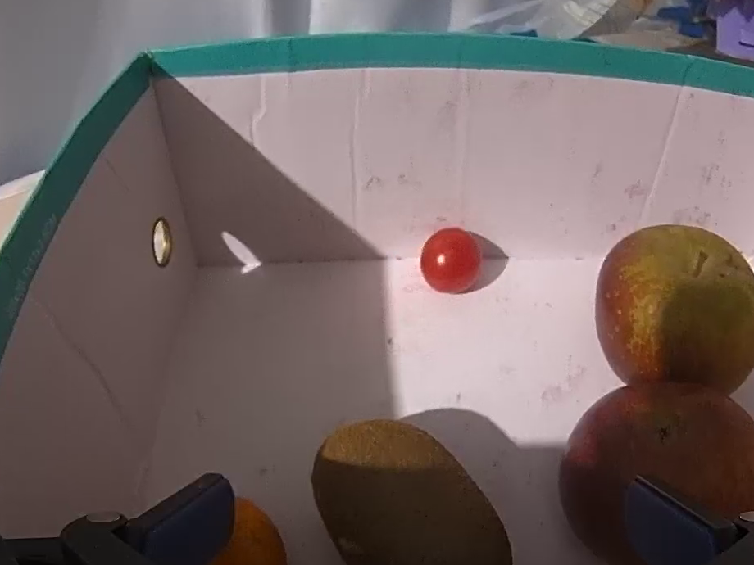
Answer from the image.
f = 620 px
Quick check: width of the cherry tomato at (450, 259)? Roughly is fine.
0.03 m
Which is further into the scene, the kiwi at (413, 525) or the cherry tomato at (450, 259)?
the cherry tomato
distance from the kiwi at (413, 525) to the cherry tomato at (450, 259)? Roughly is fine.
0.13 m
